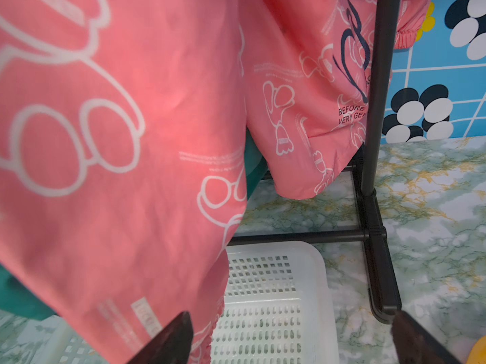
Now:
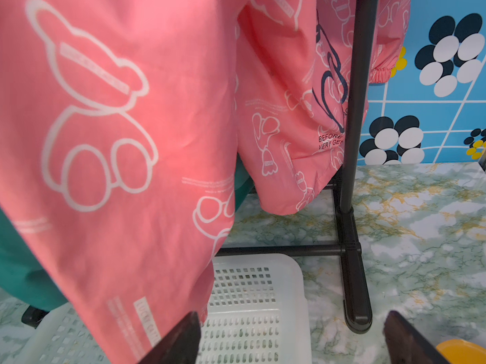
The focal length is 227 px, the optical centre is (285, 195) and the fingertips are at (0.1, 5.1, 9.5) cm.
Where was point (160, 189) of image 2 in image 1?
[152, 167]
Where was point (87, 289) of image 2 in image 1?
[69, 293]
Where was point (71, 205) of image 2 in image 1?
[31, 187]
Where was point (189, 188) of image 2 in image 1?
[189, 166]
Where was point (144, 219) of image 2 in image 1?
[135, 205]
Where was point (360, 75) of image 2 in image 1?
[386, 35]
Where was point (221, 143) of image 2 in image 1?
[222, 103]
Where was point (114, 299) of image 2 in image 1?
[106, 302]
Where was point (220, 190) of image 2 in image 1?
[227, 167]
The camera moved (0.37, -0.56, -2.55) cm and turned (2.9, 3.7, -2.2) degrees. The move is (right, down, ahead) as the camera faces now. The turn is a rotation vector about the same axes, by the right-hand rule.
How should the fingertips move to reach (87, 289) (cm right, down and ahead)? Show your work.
In image 1: (69, 293)
Lens distortion: small
With the camera's turn undone = (69, 293) rotated by (-2.9, -3.7, 2.2) degrees = (29, 305)
Parallax in x = 29 - 87 = -58 px
Pixels from centre = 29 - 285 = -256 px
Depth = (focal length * move right - pixels from centre * move ahead) / parallax = (227 * 0.37 - (-256) * (-2.55)) / (-58) = (83.99 - 652.8) / (-58) = -568.81 / (-58) = 9.8 cm
Right of the camera ≈ -8.6 cm
Down from the camera ≈ 3.8 cm
Offset = (right, down, depth) - fingertips = (-8.6, 3.8, 9.8) - (0.1, 5.1, 9.5) = (-8.7, -1.3, 0.3) cm
Between the fingers? no
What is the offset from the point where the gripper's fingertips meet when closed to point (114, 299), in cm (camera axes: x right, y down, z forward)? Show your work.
In image 1: (106, 302)
Lens distortion: small
With the camera's turn undone = (106, 302) rotated by (-2.9, -3.7, 2.2) degrees = (71, 315)
Parallax in x = 71 - 114 = -43 px
Pixels from centre = 71 - 285 = -214 px
Depth = (focal length * move right - pixels from centre * move ahead) / parallax = (227 * 0.37 - (-214) * (-2.55)) / (-43) = (83.99 - 545.7) / (-43) = -461.71 / (-43) = 10.7 cm
Right of the camera ≈ -8.1 cm
Down from the camera ≈ 4.6 cm
Offset = (right, down, depth) - fingertips = (-8.1, 4.6, 10.7) - (0.1, 5.1, 9.5) = (-8.2, -0.5, 1.2) cm
Between the fingers? no
